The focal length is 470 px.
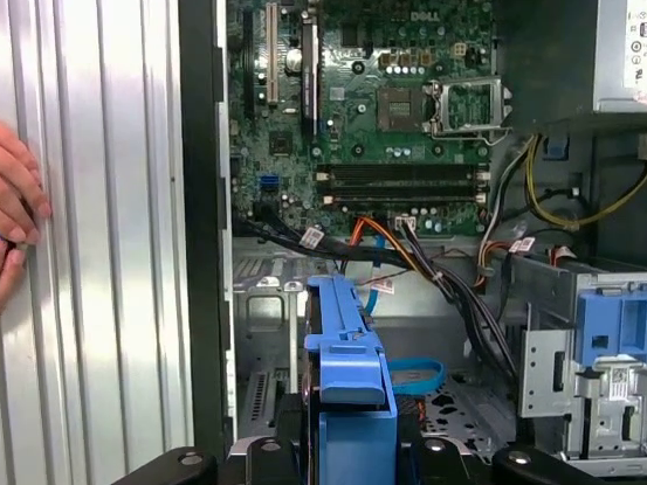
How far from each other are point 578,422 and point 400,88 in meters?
0.303

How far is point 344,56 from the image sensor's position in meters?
0.420

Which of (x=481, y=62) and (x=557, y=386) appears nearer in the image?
(x=557, y=386)

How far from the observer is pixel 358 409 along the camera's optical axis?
0.130 m

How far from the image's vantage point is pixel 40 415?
18.09 inches

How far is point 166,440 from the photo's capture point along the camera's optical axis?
0.470 meters

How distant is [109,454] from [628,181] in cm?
55.7

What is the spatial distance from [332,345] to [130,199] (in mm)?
358

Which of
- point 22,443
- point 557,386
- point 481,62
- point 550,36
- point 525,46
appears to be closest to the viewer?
point 557,386

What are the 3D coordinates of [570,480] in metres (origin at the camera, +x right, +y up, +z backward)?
(0.054, -0.053, -0.103)

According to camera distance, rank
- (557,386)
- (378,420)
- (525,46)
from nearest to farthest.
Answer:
(378,420)
(557,386)
(525,46)

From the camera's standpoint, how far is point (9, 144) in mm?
412

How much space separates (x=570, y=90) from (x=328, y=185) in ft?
0.663

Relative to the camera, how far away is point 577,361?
0.309 metres

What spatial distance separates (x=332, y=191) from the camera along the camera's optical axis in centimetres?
42.1

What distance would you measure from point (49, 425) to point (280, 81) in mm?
411

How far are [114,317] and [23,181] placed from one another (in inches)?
5.93

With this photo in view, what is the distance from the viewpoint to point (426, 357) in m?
0.478

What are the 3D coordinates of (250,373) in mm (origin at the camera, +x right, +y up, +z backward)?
(-71, -128, -456)

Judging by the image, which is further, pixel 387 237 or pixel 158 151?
pixel 158 151

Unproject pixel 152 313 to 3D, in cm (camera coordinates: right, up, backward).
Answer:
(-16.9, -7.0, -45.5)

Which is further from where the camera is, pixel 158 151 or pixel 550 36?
pixel 158 151

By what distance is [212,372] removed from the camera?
28.6 cm
